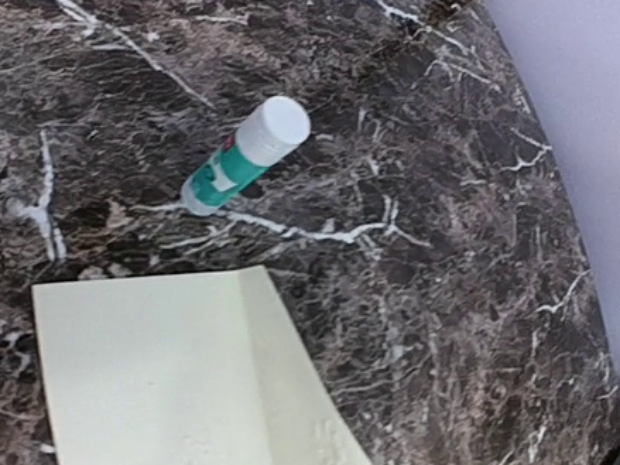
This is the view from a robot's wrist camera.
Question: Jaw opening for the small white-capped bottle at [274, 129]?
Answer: 0.9 in

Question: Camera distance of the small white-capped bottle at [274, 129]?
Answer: 7.5 in

